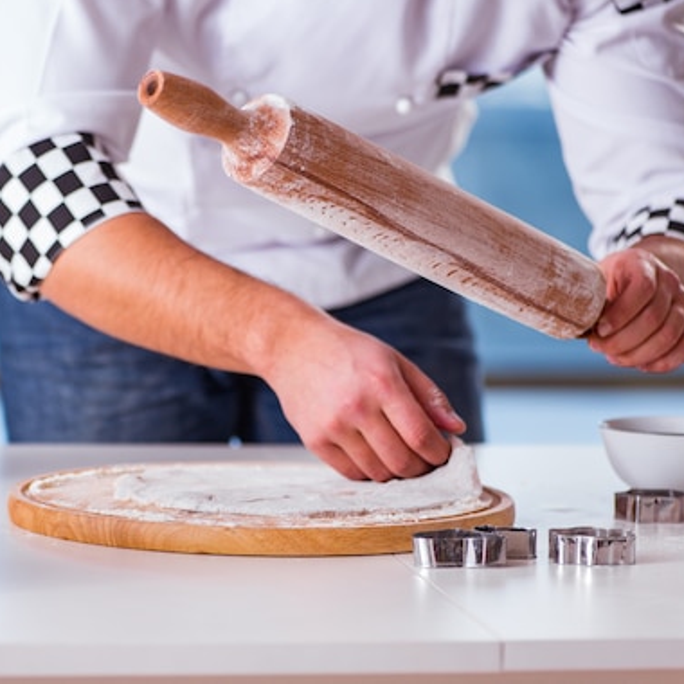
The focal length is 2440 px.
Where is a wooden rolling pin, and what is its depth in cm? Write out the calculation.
Pixel: (387, 207)
Endpoints: (143, 81), (600, 312)
Size in pixels = sqrt((600 - 143)^2 + (312 - 81)^2) = 512 px
Physical size: about 33.4 cm
Distance from the camera = focal length * physical size / size in pixels = 2440 * 33.4 / 512 = 159.2 cm
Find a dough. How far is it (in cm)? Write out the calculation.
Pixel: (267, 492)
Endpoints: (29, 492), (490, 499)
Size in pixels = sqrt((490 - 29)^2 + (499 - 492)^2) = 461 px
Physical size: about 32.0 cm
Distance from the camera = focal length * physical size / size in pixels = 2440 * 32.0 / 461 = 169.4 cm
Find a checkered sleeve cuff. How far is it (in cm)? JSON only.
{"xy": [44, 207], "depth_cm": 190.9}
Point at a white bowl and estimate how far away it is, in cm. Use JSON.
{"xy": [675, 450], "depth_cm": 178.2}
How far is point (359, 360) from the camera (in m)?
1.68
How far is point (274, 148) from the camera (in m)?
1.54
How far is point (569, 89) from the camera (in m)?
2.27
